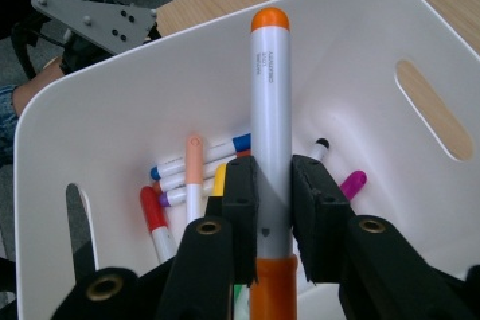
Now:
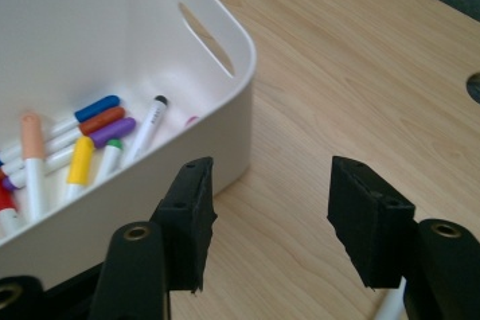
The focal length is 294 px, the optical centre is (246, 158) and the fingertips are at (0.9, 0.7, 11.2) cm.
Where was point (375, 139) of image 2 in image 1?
out of view
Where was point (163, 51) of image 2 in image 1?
[338, 93]
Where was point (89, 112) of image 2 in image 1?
[247, 141]
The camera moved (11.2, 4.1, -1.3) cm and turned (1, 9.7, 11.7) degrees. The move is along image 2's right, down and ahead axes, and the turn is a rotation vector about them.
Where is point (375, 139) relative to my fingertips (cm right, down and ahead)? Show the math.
Same point in image 1: out of view, so can't triangulate
Depth: about 30.4 cm
Right of the camera = (x - centre x) * depth / focal length = (375 - 246) * 30.4 / 294 = 13.3 cm
Down from the camera = (y - centre y) * depth / focal length = (139 - 158) * 30.4 / 294 = -2.0 cm
Offset = (right, down, depth) - fingertips = (13.3, -2.0, 30.4) - (0.9, 0.7, 11.2) = (12.4, -2.7, 19.2) cm
Would the fingertips close on that exact spot? no
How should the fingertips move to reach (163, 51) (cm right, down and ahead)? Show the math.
Same point in image 1: (338, 93)
Lens distortion: small
Without the rotation = (338, 93) rotated by (-1, -9.7, -11.7) degrees = (272, 89)
Disparity in x = 272 - 163 = 109 px
Pixels from centre = 272 - 246 = 26 px
Depth = (focal length * move right - pixels from centre * move ahead) / disparity = (294 * 11.2 - 26 * (-1.3)) / 109 = (3292.8 - (-33.8)) / 109 = 3326.6 / 109 = 30.5 cm
Right of the camera = (x - centre x) * depth / focal length = (163 - 246) * 30.5 / 294 = -8.6 cm
Down from the camera = (y - centre y) * depth / focal length = (51 - 158) * 30.5 / 294 = -11.1 cm
Offset = (right, down, depth) - fingertips = (-8.6, -11.1, 30.5) - (0.9, 0.7, 11.2) = (-9.5, -11.8, 19.3) cm
Would the fingertips close on that exact spot? no
